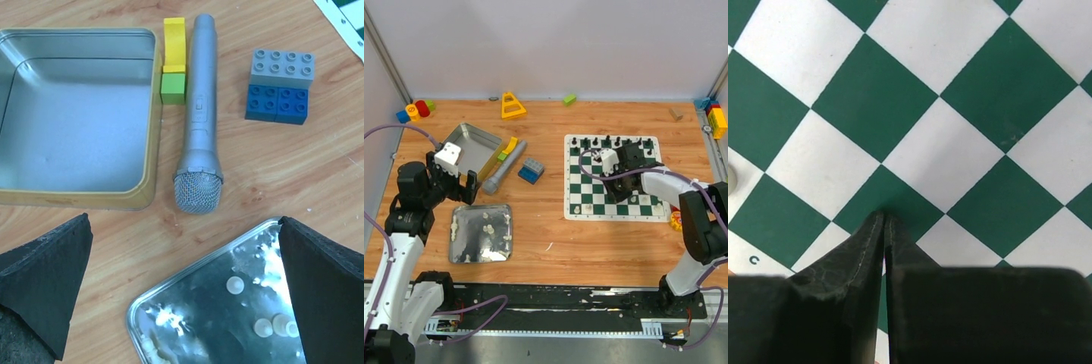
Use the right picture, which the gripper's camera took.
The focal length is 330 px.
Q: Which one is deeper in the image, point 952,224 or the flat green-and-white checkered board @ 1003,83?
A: Point 952,224
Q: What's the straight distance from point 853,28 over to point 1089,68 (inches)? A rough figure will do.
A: 4 inches
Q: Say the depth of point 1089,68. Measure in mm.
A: 129 millimetres
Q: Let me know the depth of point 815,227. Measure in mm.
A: 155 millimetres
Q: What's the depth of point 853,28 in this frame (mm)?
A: 124 millimetres
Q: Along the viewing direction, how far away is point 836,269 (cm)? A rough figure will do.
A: 8 centimetres
